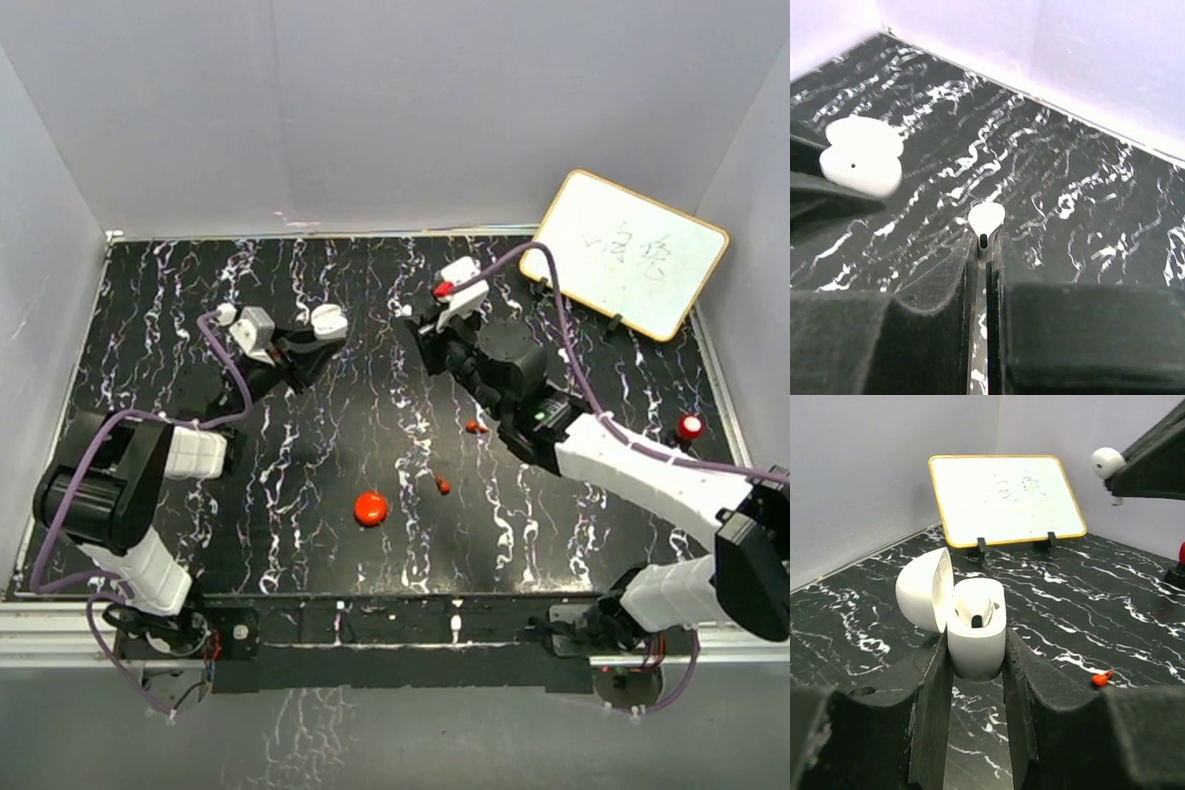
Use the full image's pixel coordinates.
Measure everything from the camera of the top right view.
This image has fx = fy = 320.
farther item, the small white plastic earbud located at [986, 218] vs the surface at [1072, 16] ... the surface at [1072, 16]
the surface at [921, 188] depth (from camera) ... 48.3 centimeters
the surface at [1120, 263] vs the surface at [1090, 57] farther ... the surface at [1090, 57]
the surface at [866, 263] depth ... 41.4 centimeters
